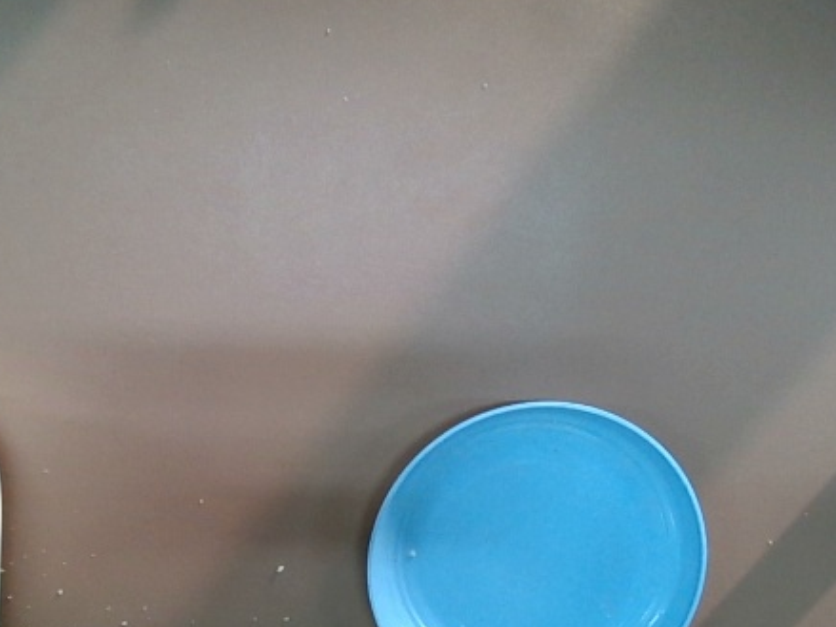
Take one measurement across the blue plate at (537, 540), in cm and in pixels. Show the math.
Actual span ≈ 19.9 cm
Edge pixels: (368, 575), (705, 542)
Span in the image = √((705 - 368)² + (575 - 542)²) = 339 px
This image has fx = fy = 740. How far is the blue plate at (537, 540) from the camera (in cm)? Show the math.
Distance from the camera = focal length · actual span / span in the image = 740 · 19.9 / 339 = 43.4 cm
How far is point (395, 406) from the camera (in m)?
0.434
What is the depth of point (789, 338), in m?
0.434
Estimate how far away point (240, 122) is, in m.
0.402
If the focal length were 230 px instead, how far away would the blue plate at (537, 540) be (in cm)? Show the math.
Distance from the camera = focal length · actual span / span in the image = 230 · 19.9 / 339 = 13.5 cm
